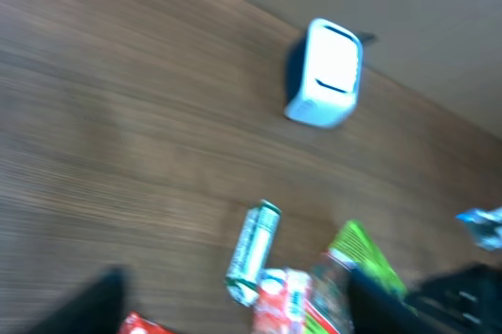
The actual length of the tube is close to 4.4 inches.
Looking at the scanner and the tube, the camera sits closer to the tube.
